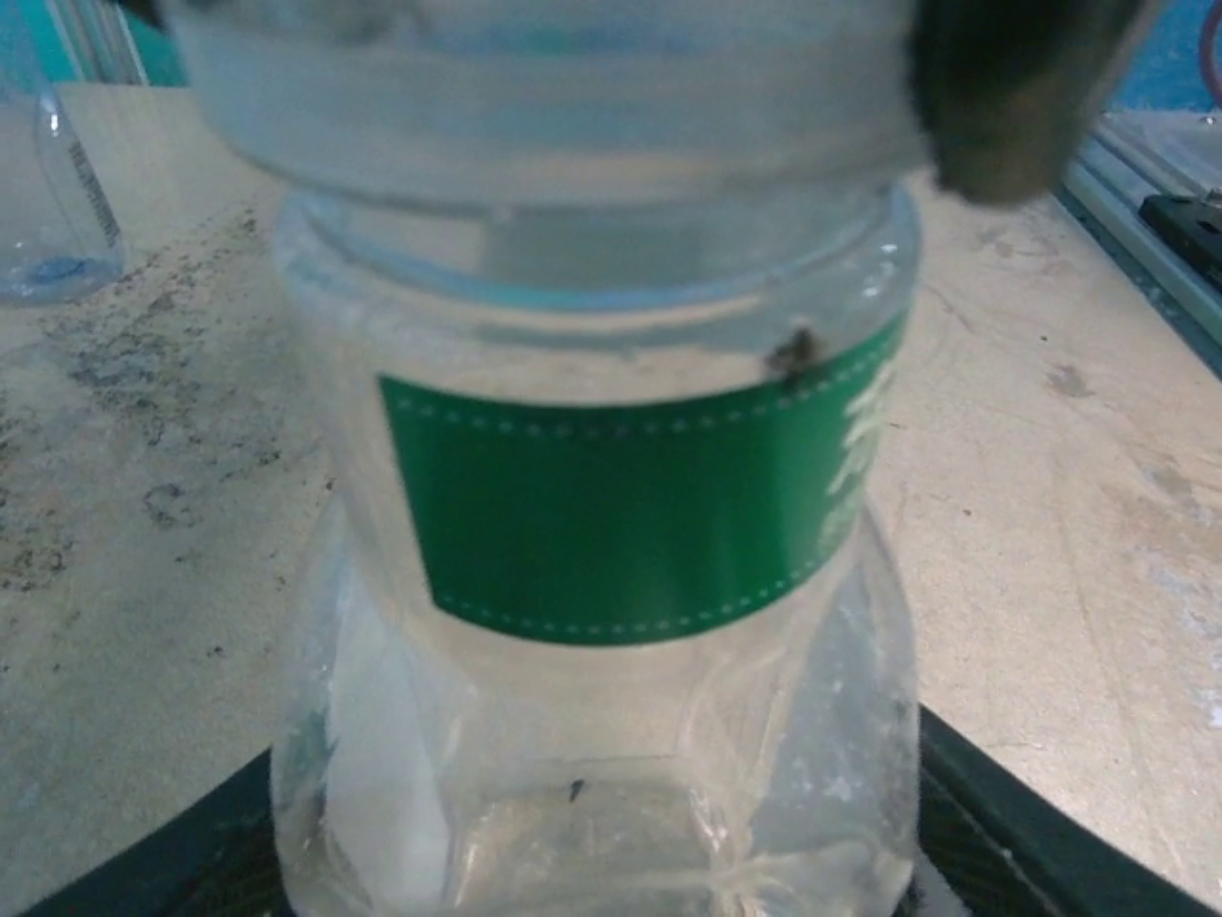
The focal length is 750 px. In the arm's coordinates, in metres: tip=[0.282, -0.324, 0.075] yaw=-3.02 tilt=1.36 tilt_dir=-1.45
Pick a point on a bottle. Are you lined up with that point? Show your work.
Bottle: at (62, 239)
Where the gripper would land if it went straight down: below the picture
Error right in the picture ~ -0.227 m
Error up in the picture ~ 0.237 m
Picture right, in the arm's axes = (cos(yaw), sin(yaw)) = (cos(-3.02), sin(-3.02)) = (-0.993, -0.121)
Picture up, in the arm's axes = (-sin(yaw), cos(yaw)) = (0.121, -0.993)
Move = error right * picture right + error up * picture up = -0.227 * (-0.993, -0.121) + 0.237 * (0.121, -0.993) = (0.254, -0.208) m
Goal = tip + move = (0.282, -0.324) + (0.254, -0.208) = (0.536, -0.532) m
Distance to move = sqrt(0.254**2 + (-0.208)**2) = 0.328 m
Lined up (within 0.02 m)? 0.328 >= 0.02, so no
